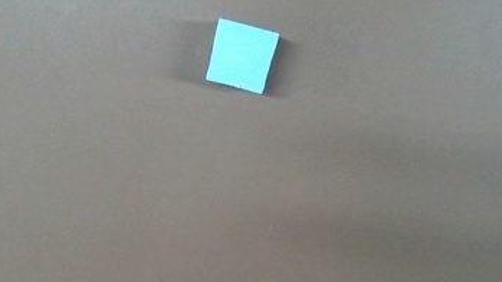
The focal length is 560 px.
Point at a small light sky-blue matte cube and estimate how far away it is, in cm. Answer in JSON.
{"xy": [243, 48], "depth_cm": 53.2}
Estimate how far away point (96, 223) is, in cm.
63.8
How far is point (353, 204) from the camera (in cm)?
62.4
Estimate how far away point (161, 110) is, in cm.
61.2
